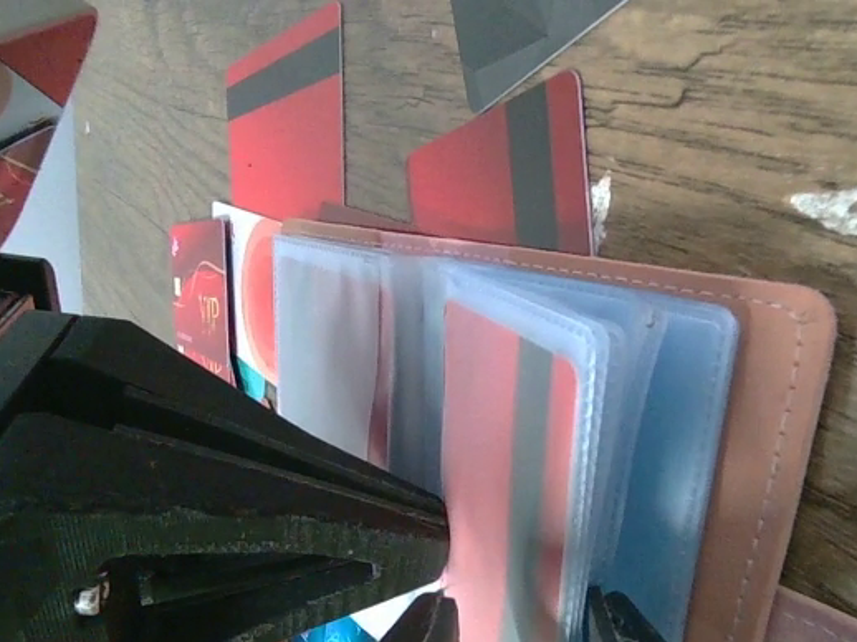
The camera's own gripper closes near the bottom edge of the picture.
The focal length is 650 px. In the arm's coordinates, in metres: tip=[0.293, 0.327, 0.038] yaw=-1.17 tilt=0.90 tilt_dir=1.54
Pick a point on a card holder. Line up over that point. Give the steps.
Card holder: at (775, 480)
Spot straight below the gripper: (537, 623)
Gap right in the image ≈ 0.028 m
Gap up in the image ≈ 0.025 m
Image right, in the arm's axes = (cos(yaw), sin(yaw)) = (cos(-1.17), sin(-1.17)) = (0.390, -0.921)
Image up, in the arm's axes = (-sin(yaw), cos(yaw)) = (0.921, 0.390)
Move = gap right × image right + gap up × image up = 0.028 × (0.390, -0.921) + 0.025 × (0.921, 0.390) = (0.034, -0.016) m
Goal = tip + move = (0.293, 0.327) + (0.034, -0.016) = (0.327, 0.311) m
Distance to move = √(0.034² + (-0.016)²) = 0.038 m
Lined up before moving (within 0.02 m)? 0.038 ≥ 0.02, so no
